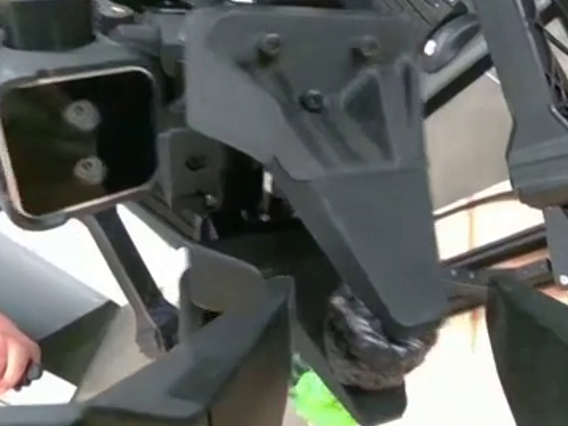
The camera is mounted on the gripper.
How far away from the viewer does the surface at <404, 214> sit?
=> 3.8 inches
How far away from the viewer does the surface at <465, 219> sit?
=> 26.7 inches
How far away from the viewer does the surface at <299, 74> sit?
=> 4.0 inches
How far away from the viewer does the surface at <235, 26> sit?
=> 3.9 inches
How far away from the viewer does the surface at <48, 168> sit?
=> 4.8 inches
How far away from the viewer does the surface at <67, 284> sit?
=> 152.9 inches
